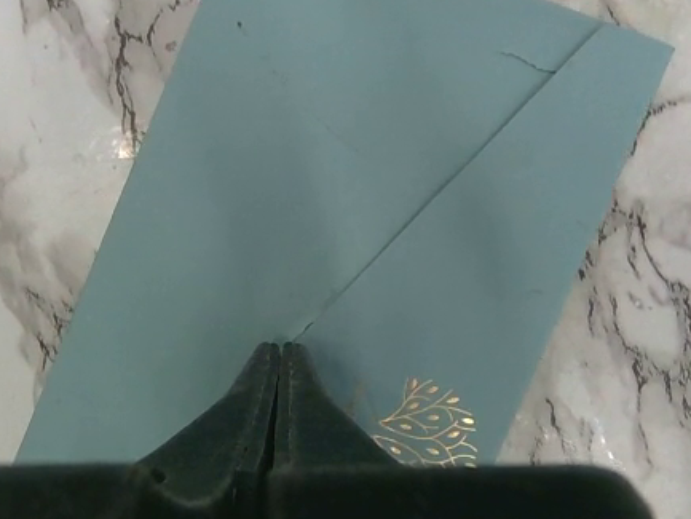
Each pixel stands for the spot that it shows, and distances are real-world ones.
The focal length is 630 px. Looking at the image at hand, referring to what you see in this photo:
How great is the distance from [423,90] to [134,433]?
112 millimetres

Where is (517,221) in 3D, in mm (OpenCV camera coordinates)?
(41, -9, 152)

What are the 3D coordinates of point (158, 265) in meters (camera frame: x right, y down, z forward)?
(-0.047, 0.002, 0.156)

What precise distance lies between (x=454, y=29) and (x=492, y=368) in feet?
0.273

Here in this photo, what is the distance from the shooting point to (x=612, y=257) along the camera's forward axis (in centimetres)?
15.2

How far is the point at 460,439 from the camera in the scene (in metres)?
0.151

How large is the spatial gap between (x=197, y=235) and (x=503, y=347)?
80mm

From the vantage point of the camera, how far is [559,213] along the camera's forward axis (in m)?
0.152

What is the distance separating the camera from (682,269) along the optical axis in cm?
15.2

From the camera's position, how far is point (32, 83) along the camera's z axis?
6.18 inches

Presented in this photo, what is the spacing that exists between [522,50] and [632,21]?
26 mm

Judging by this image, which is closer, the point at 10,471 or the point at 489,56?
the point at 10,471

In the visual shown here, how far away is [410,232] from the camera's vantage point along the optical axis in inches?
6.01

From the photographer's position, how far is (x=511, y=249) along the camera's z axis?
15.2cm

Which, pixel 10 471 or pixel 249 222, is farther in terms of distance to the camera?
pixel 249 222

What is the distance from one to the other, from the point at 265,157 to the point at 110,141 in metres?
0.040

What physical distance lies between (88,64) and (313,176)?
64 mm

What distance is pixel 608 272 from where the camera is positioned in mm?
152

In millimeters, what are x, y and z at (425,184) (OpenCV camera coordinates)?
(19, -18, 154)

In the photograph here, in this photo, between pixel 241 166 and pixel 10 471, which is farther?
pixel 241 166

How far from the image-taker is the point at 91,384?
15.6cm
